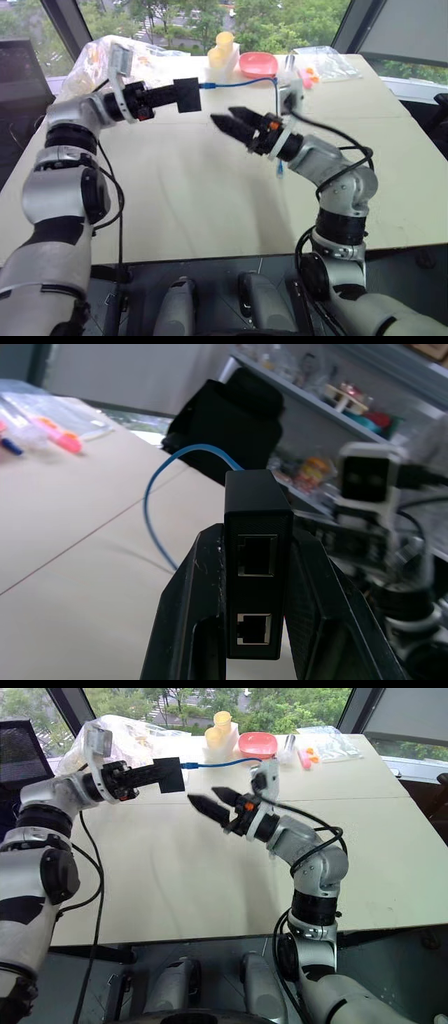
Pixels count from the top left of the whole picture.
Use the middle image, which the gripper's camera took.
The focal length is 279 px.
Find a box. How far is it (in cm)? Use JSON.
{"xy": [254, 586], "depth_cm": 8.4}
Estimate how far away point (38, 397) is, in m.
0.56
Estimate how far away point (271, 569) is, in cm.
8.2
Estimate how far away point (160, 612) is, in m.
0.06
